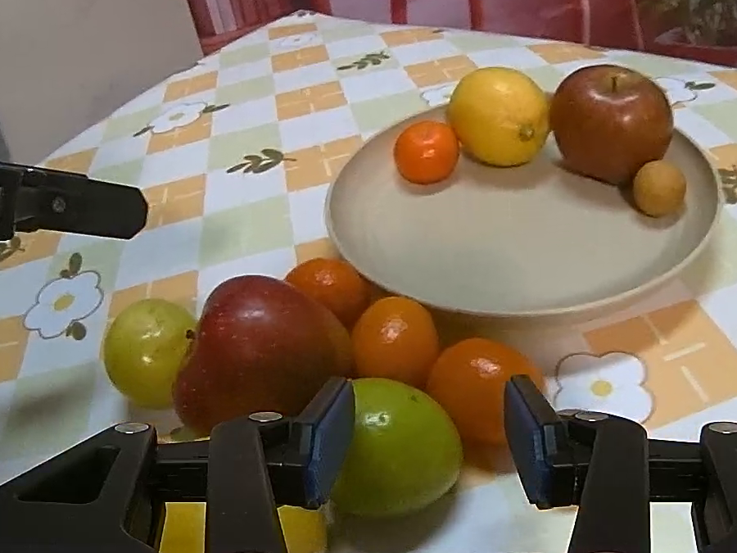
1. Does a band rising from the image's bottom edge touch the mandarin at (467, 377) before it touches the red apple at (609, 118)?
yes
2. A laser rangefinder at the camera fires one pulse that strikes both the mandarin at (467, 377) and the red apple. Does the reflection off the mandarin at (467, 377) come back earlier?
yes
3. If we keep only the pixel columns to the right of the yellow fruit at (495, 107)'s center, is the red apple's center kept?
yes
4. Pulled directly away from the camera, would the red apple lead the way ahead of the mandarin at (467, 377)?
yes
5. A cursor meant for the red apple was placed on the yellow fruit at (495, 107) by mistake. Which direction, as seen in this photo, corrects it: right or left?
right
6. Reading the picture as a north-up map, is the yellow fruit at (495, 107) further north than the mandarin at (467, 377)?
yes
